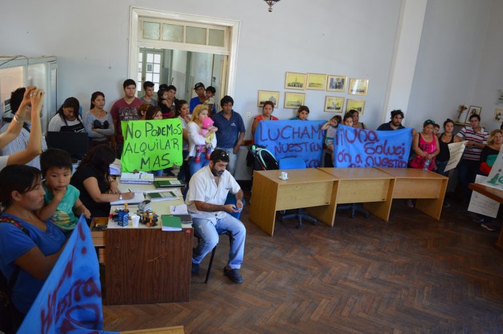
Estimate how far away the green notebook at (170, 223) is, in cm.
360.0
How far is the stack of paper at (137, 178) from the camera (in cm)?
452.9
